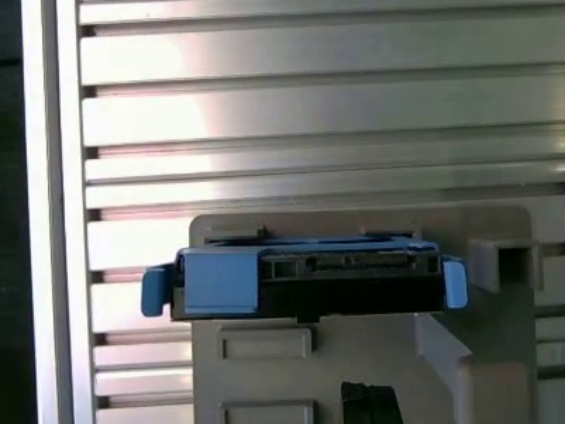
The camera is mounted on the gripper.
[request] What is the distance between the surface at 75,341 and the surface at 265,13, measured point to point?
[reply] around 24.3 cm
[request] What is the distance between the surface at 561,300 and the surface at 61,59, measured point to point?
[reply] around 36.0 cm
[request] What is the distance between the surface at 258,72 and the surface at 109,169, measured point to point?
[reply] around 11.4 cm
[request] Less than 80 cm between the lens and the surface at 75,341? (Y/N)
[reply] Y
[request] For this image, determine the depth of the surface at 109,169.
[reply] around 36.8 cm
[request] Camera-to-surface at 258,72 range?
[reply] around 36.0 cm
